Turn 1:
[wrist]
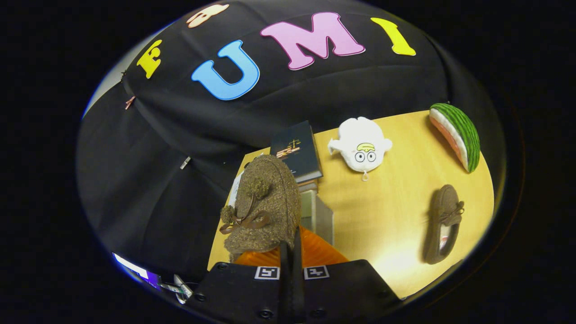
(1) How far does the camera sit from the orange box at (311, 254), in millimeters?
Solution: About 91 mm.
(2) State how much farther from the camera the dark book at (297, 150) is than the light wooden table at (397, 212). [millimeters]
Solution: About 161 mm.
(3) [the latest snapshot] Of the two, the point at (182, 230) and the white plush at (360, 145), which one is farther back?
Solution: The point at (182, 230).
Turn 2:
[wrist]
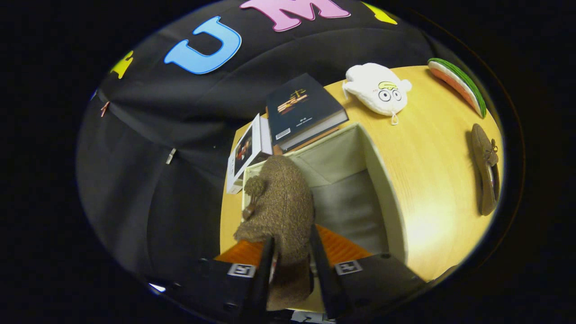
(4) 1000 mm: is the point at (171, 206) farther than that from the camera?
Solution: No.
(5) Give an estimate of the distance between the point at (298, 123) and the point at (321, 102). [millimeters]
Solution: About 74 mm.
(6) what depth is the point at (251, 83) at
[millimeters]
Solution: About 539 mm.
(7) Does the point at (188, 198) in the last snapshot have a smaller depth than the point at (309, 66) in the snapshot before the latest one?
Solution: No.
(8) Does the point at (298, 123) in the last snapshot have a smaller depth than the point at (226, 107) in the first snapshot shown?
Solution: Yes.
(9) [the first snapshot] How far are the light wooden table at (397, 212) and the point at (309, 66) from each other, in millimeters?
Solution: About 669 mm.
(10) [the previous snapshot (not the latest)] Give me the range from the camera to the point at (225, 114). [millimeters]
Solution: About 691 mm.
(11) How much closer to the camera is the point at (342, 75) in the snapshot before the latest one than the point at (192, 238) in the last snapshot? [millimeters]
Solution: 150 mm.
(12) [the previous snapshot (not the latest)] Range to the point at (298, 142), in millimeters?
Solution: About 493 mm.
